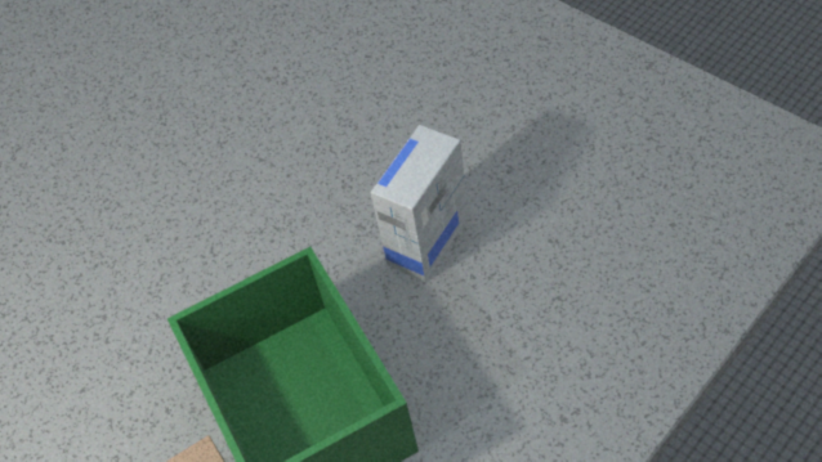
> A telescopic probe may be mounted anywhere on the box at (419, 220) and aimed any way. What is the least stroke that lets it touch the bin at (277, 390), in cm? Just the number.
6
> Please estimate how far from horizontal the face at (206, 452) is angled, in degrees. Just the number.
0
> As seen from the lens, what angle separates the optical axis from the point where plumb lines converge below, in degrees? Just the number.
36
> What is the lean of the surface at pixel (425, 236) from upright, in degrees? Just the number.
0
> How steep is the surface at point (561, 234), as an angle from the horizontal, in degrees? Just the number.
0
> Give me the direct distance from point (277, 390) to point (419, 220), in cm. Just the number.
18
